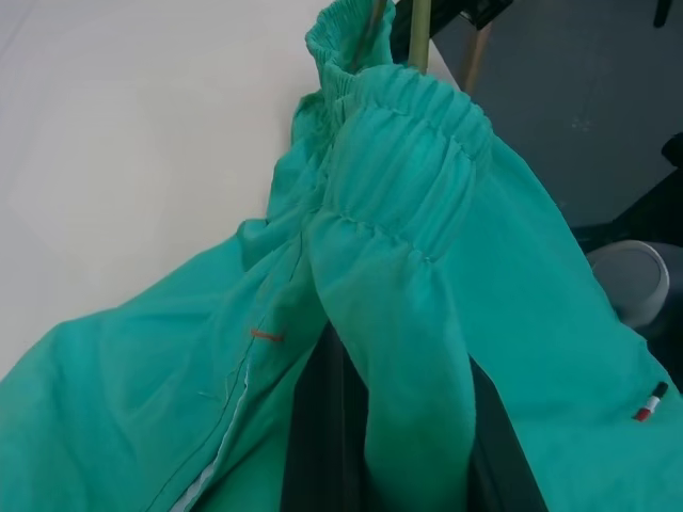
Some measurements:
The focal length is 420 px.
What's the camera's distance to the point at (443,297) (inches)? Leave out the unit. 2.4
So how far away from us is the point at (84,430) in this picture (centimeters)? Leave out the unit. 13.6
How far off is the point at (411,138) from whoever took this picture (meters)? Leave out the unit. 0.066
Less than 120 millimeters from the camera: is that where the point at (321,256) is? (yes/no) Yes.
